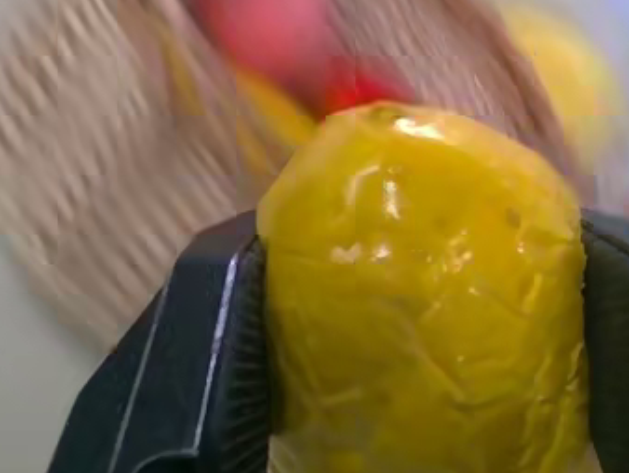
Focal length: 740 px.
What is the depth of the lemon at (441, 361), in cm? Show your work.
Physical size: about 3.4 cm
Edge pixels: (275, 380), (580, 346)
Size in the image = sqrt((580 - 275)^2 + (380 - 346)^2) = 307 px
Distance = focal length * physical size / size in the image = 740 * 3.4 / 307 = 8.2 cm
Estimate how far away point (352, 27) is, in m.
0.332
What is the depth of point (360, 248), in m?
0.077
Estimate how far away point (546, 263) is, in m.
0.079
